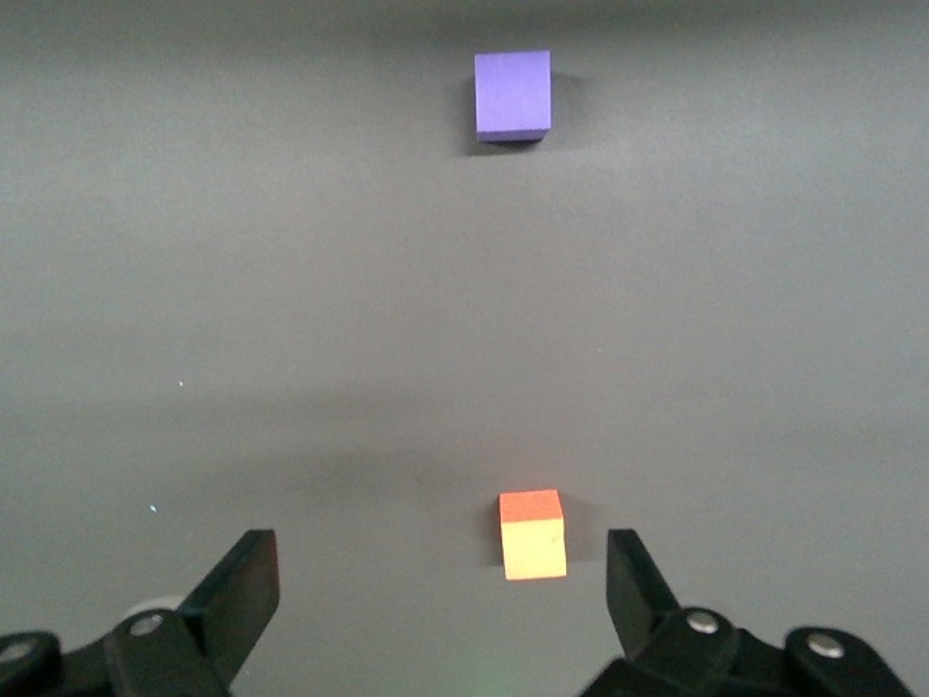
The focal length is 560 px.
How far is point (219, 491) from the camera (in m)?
0.607
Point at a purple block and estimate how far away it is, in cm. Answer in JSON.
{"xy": [511, 80], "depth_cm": 45.3}
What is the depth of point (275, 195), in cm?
53.7
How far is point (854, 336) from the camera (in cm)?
54.4
